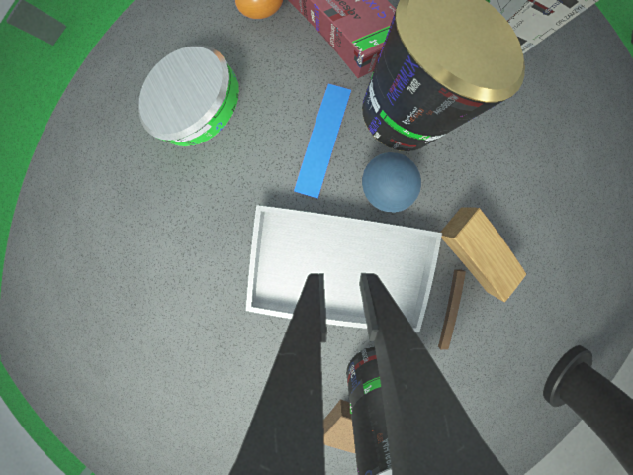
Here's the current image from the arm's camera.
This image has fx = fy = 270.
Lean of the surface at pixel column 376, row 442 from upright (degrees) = 0°
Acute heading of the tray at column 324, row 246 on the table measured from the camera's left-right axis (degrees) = 8°
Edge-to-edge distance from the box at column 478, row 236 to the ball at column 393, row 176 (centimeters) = 3.9 cm
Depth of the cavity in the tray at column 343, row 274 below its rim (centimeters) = 1.4 cm
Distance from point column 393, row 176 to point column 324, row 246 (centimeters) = 7.7 cm
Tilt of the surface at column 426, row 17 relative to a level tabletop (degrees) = 0°
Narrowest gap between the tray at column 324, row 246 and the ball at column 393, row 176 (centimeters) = 0.9 cm
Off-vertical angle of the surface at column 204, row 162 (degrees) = 90°
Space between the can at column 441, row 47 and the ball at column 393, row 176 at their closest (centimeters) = 0.7 cm
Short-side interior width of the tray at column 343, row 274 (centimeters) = 7.5 cm
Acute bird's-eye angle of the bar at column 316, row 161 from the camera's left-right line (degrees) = 73°
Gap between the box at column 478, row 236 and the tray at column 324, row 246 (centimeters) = 0.4 cm
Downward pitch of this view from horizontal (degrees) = 83°
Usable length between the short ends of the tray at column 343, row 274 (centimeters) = 13.4 cm
